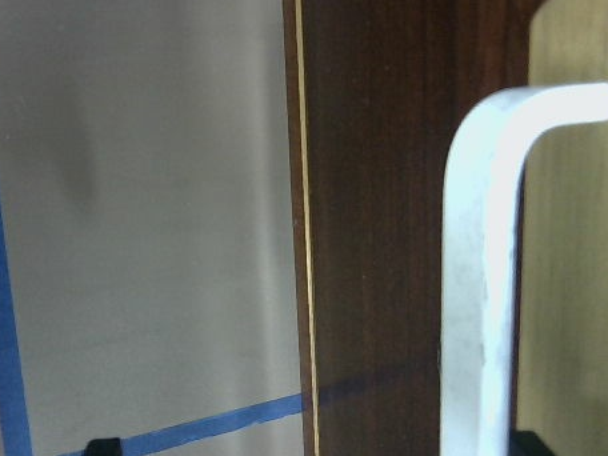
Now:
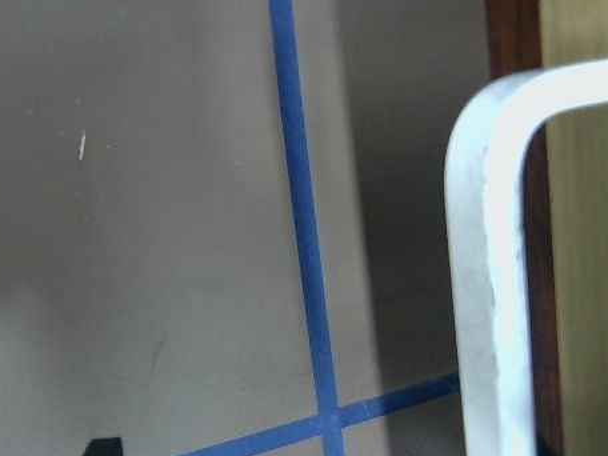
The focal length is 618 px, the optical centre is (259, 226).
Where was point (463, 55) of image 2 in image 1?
[202, 76]
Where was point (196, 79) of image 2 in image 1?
out of view
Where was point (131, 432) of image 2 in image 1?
out of view
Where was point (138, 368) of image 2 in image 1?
out of view
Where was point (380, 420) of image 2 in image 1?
out of view
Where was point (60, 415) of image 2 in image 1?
out of view
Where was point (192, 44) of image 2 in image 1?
out of view
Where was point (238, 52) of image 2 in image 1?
out of view
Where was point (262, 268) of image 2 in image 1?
out of view
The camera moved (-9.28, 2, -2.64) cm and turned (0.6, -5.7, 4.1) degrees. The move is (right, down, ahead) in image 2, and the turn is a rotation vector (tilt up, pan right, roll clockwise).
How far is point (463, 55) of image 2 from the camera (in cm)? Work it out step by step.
In image 1: (202, 76)
Lens distortion: small
Corrected for the turn = (202, 76) rotated by (-0.6, 5.7, -4.1) degrees = (253, 86)
Shift in x = 253 − 463 = -210 px
Pixels from centre = 253 − 259 = -6 px
Depth = (focal length × move right − pixels from centre × move ahead) ÷ shift = (618 × (-9.28) − (-6) × (-2.64)) ÷ (-210) = (-5735.04 − 15.84) ÷ (-210) = -5750.88 ÷ (-210) = 27.4 cm
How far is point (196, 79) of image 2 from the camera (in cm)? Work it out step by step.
In image 1: out of view, so can't triangulate
Depth by eye ≈ 23.7 cm
